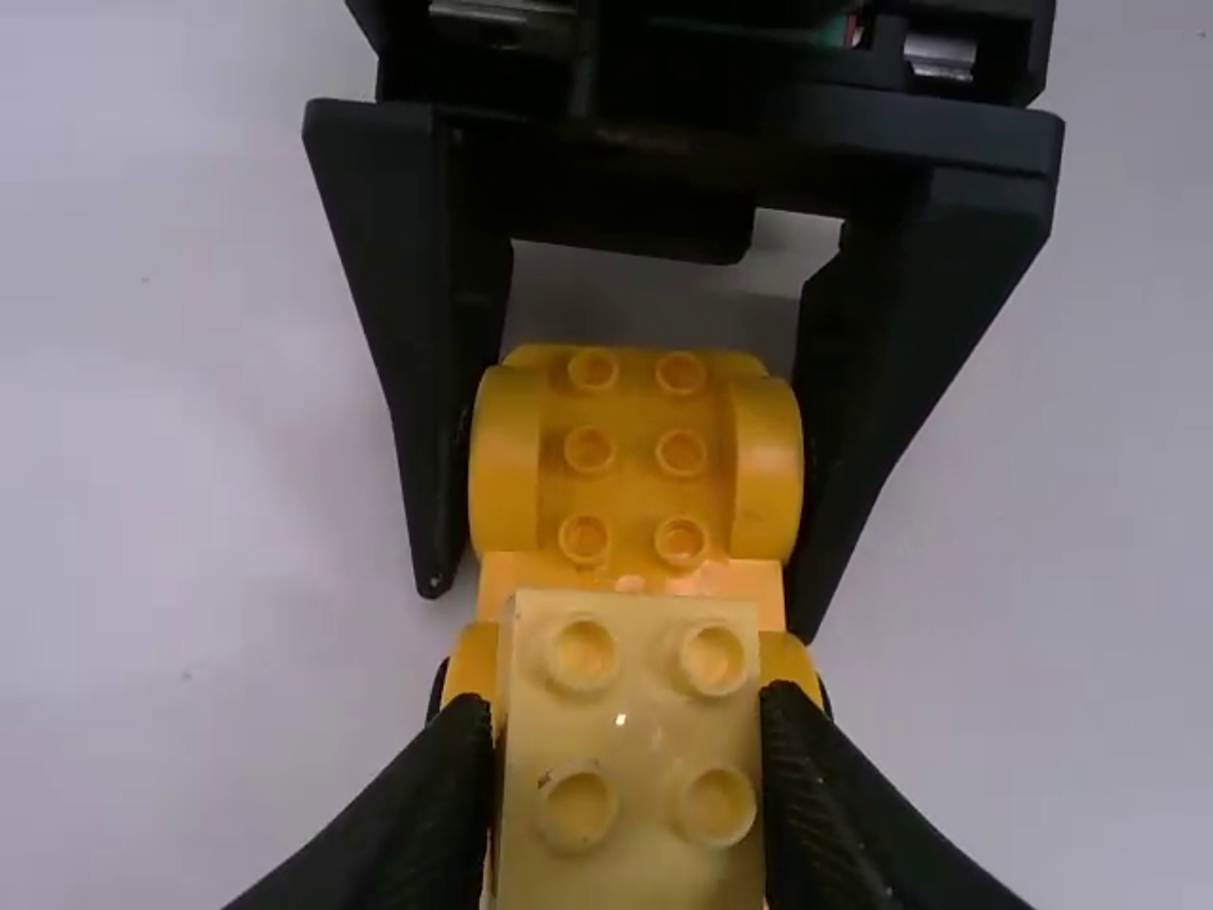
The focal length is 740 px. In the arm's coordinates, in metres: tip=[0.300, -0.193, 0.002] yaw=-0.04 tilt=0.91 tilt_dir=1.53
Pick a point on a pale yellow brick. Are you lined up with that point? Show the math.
Pale yellow brick: at (635, 746)
Where the gripper would land if lowered straight down: (626, 730)
Gap right in the image ≈ 0.001 m
Gap up in the image ≈ -0.002 m
Image right, in the arm's axes = (cos(yaw), sin(yaw)) = (cos(-0.04), sin(-0.04)) = (0.999, -0.040)
Image up, in the arm's axes = (-sin(yaw), cos(yaw)) = (0.040, 0.999)
Move = gap right · image right + gap up · image up = 0.001 · (0.999, -0.040) + (-0.002) · (0.040, 0.999) = (0.001, -0.002) m
Target = tip + move = (0.300, -0.193) + (0.001, -0.002) = (0.301, -0.195) m
Distance to move = √(0.001² + (-0.002)²) = 0.002 m
Lined up (within 0.02 m)? 0.002 < 0.02, so yes
